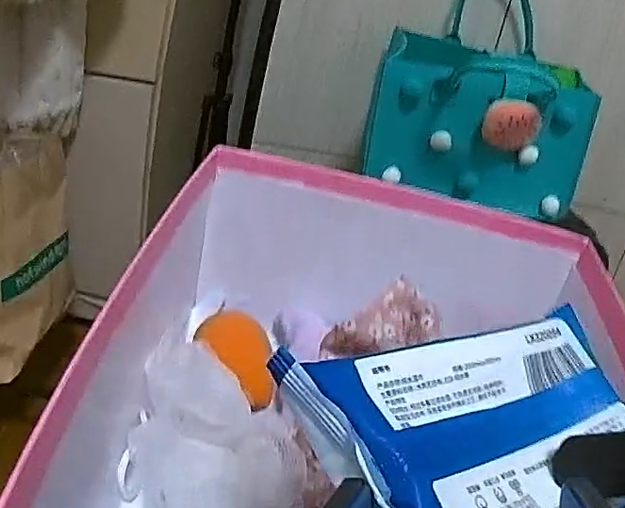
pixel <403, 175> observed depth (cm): 92.6
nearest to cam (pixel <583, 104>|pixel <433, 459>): pixel <433, 459>
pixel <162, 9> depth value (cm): 111.2
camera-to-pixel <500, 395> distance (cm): 18.2
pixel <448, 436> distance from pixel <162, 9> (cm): 108.9
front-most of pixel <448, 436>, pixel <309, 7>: pixel <448, 436>
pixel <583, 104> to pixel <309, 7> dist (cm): 41.7
